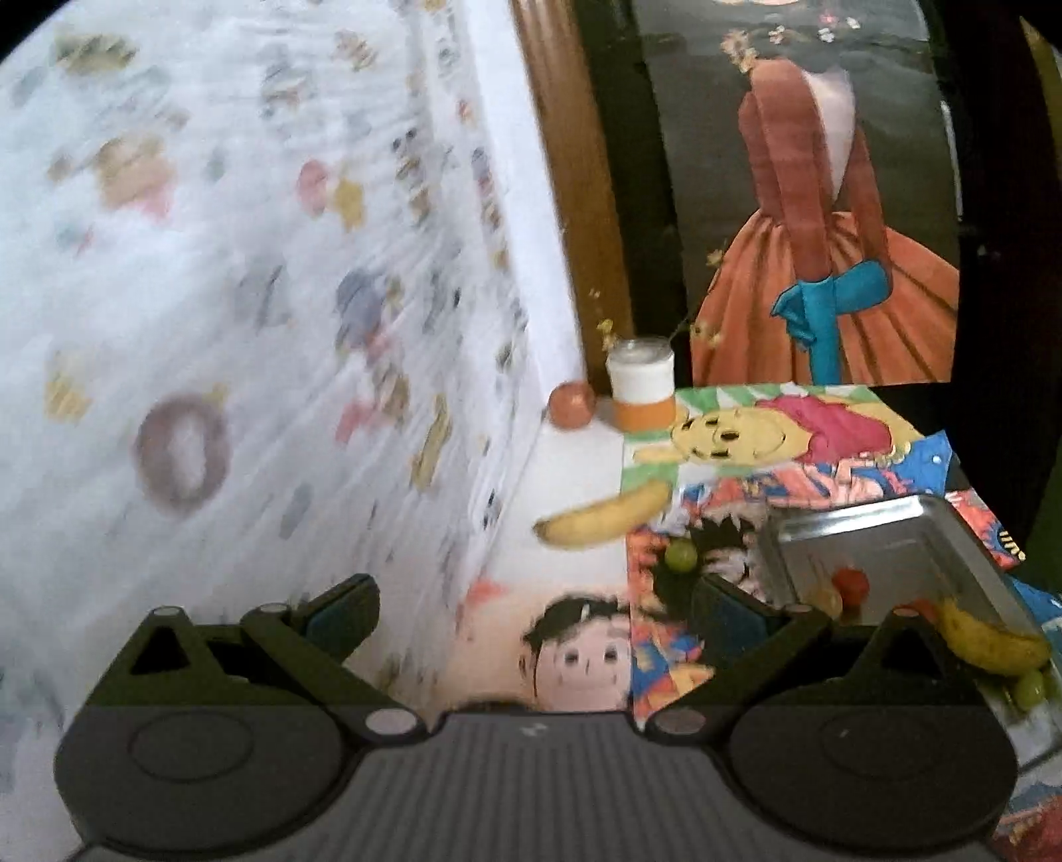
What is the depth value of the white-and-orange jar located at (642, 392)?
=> 59.2 centimeters.
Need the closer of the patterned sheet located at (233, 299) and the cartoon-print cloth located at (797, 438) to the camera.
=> The patterned sheet.
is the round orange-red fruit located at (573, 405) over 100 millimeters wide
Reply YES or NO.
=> NO.
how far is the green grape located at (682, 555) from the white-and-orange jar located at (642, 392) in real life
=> 26.5 centimeters.
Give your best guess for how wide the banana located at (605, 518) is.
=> 3.9 centimeters.
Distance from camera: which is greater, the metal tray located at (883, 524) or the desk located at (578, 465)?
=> The desk.
